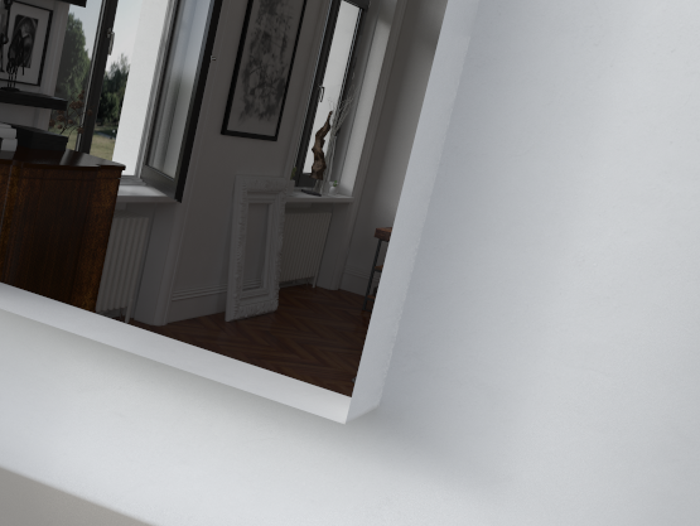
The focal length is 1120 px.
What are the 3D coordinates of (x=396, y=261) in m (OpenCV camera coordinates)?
(0.14, 0.00, 3.24)

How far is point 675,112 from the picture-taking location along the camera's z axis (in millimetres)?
3123

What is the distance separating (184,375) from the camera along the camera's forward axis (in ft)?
12.2

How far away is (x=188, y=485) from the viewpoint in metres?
3.73

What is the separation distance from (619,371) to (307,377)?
4136 mm

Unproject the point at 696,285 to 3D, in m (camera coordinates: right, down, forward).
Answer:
(0.98, 0.06, 3.12)

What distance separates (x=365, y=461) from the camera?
3.50 metres

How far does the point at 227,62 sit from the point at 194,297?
1.66m

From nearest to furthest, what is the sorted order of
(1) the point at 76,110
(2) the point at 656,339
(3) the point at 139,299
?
(2) the point at 656,339 < (1) the point at 76,110 < (3) the point at 139,299

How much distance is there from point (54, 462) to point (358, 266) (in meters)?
7.03

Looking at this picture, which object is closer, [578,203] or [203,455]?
[578,203]

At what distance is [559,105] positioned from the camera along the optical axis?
3235mm

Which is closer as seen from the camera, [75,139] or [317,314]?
[75,139]

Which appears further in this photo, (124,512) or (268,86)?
(268,86)

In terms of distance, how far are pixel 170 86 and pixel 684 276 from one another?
473 centimetres

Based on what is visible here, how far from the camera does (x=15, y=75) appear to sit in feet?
18.3

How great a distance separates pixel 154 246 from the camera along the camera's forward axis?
298 inches

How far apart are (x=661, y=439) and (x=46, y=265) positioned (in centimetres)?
299

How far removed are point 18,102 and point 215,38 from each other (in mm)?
1628

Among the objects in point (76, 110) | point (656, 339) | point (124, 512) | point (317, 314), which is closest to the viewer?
point (656, 339)

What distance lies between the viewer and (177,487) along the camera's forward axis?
148 inches

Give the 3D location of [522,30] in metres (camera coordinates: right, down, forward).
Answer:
(0.50, -0.67, 3.26)

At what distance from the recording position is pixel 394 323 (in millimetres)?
3385
